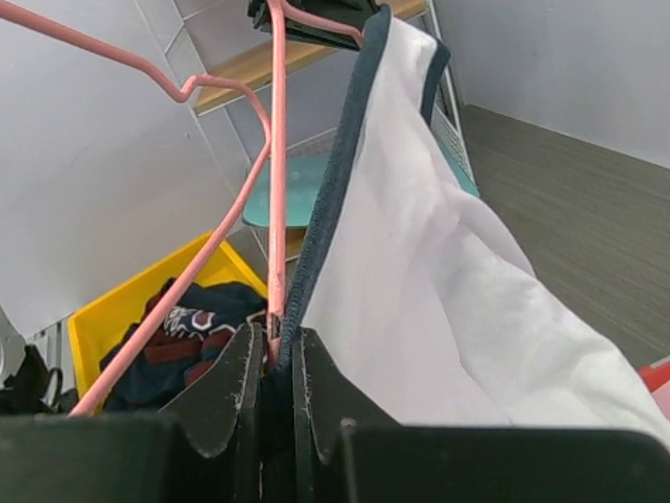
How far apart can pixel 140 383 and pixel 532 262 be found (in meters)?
0.437

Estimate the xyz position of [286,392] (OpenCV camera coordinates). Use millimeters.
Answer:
(-10, 29, 114)

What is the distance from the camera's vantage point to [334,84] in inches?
34.71

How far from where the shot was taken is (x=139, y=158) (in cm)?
83.0

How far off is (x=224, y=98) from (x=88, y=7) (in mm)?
254

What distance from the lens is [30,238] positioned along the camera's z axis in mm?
813

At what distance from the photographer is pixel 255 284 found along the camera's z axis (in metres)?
0.648

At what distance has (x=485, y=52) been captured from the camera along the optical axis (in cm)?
87.4

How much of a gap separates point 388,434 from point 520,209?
70.0cm

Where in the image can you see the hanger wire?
[277,144]

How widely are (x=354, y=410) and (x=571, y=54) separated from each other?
0.744 meters

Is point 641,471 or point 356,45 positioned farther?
point 356,45

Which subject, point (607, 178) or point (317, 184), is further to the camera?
point (317, 184)

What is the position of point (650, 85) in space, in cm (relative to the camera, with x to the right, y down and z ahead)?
(34.5, -18.2, 63.9)

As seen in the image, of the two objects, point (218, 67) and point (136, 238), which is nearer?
point (218, 67)

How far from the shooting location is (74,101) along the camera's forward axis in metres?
0.763

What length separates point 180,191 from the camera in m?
0.874

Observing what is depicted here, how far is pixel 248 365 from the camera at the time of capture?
0.358 feet
